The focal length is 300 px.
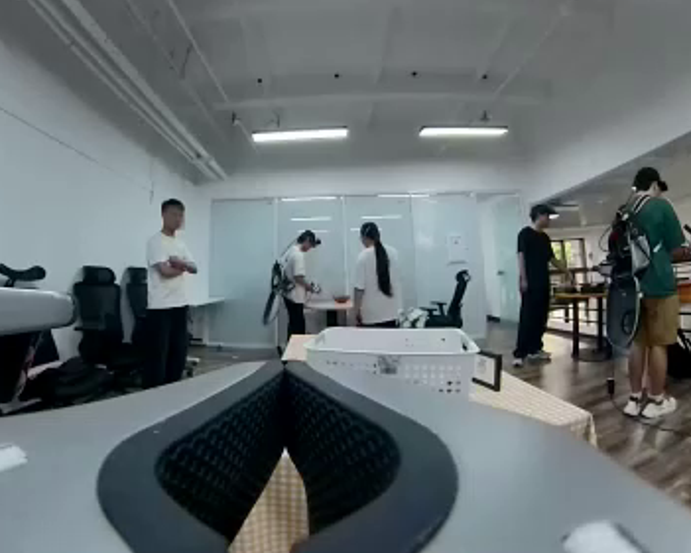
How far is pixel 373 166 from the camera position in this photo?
14.710 feet

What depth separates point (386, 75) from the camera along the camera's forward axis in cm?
338.9

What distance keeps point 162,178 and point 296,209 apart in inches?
79.45

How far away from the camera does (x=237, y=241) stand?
171.31 inches

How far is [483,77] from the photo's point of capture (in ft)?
11.328

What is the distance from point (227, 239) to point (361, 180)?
7.537 ft

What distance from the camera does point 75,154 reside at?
5.731ft

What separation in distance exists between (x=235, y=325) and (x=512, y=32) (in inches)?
211.79

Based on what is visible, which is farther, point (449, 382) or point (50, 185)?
point (50, 185)

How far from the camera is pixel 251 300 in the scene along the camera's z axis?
4.369 meters

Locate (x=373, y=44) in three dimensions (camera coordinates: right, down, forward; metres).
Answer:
(0.425, -2.608, 2.775)

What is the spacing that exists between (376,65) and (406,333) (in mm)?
3570

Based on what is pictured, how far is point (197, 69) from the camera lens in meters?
2.723

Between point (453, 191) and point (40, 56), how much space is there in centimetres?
531.7

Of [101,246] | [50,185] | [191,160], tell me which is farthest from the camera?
[191,160]

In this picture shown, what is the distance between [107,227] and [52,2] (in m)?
1.993

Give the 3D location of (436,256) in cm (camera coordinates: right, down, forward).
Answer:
(135.4, -26.7, 448.3)

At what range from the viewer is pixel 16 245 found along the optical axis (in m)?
1.284

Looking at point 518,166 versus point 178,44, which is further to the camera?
point 518,166

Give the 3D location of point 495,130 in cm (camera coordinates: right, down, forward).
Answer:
(194.4, -171.3, 332.9)

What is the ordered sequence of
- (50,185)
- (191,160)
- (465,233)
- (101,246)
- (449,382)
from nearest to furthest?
(449,382) → (50,185) → (101,246) → (191,160) → (465,233)

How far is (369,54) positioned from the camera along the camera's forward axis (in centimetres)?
294.1
